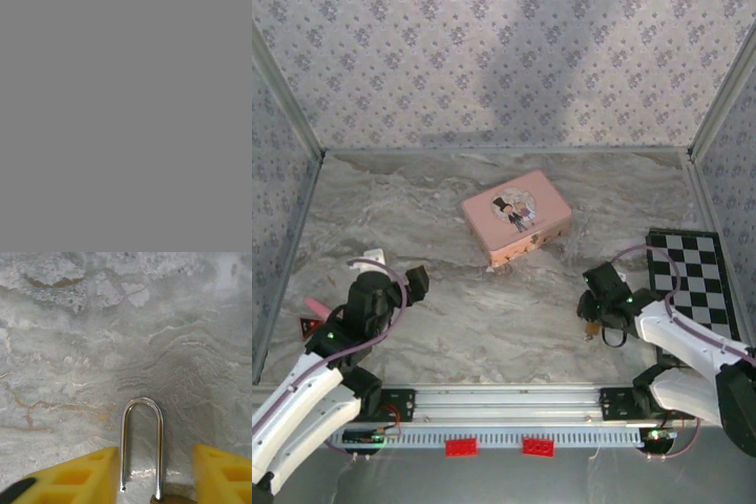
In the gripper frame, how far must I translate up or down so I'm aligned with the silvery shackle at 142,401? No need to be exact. That's 1 cm up, gripper frame.
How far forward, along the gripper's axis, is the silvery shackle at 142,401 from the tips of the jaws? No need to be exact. 3 cm along the approach axis.
